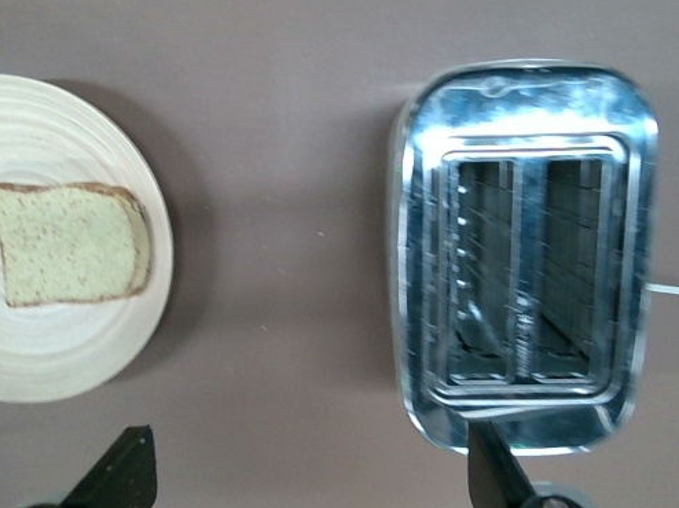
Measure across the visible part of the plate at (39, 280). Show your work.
True span ≈ 30.5 cm
Edge pixels: (39, 81), (39, 401)
Span in the image = 401 - 81 = 320 px
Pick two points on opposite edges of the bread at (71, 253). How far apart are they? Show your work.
True span ≈ 10.9 cm
Edge pixels: (69, 184), (74, 302)
Span in the image = √((74 - 69)² + (302 - 184)²) = 118 px
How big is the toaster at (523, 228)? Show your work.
True span ≈ 24.6 cm
Edge pixels: (521, 60), (528, 454)
Span in the image = √((528 - 521)² + (454 - 60)²) = 394 px
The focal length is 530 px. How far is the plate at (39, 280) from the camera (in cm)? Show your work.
Distance = focal length · true span / span in the image = 530 · 30.5 / 320 = 50.5 cm
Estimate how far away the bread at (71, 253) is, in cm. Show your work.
Distance = focal length · true span / span in the image = 530 · 10.9 / 118 = 49.0 cm
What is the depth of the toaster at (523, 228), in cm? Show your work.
Distance = focal length · true span / span in the image = 530 · 24.6 / 394 = 33.1 cm
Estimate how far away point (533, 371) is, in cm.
33.8
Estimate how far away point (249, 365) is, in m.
0.53
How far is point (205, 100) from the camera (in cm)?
49.0
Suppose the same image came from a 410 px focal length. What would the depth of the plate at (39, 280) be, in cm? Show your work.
Distance = focal length · true span / span in the image = 410 · 30.5 / 320 = 39.1 cm
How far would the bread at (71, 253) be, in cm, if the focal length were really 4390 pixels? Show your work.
Distance = focal length · true span / span in the image = 4390 · 10.9 / 118 = 405.5 cm
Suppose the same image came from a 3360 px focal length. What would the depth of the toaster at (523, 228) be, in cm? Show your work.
Distance = focal length · true span / span in the image = 3360 · 24.6 / 394 = 209.8 cm
